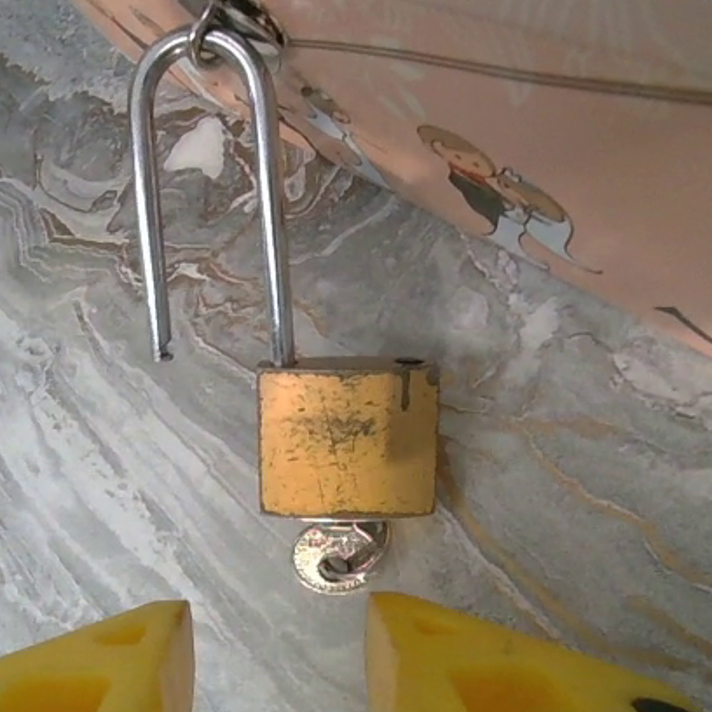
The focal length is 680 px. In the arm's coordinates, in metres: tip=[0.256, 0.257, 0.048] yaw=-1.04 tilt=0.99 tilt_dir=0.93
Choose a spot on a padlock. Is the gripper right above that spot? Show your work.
Padlock: pixel (346, 440)
Going straight down, the gripper lands at: (373, 640)
Offset right in the image ≈ 0.008 m (as if seen from straight overhead; perspective puts the point's pixel left of the landing spot)
Offset up in the image ≈ 0.029 m
Image right, in the arm's axes = (cos(yaw), sin(yaw)) = (cos(-1.04), sin(-1.04)) = (0.506, -0.862)
Image up, in the arm's axes = (-sin(yaw), cos(yaw)) = (0.862, 0.506)
Move = offset right * image right + offset up * image up = 0.008 * (0.506, -0.862) + 0.029 * (0.862, 0.506) = (0.029, 0.008) m
Goal = tip + move = (0.256, 0.257) + (0.029, 0.008) = (0.285, 0.265) m
Distance to move = sqrt(0.029^2 + 0.008^2) = 0.030 m
Lined up (within 0.02 m)? 0.030 >= 0.02, so no
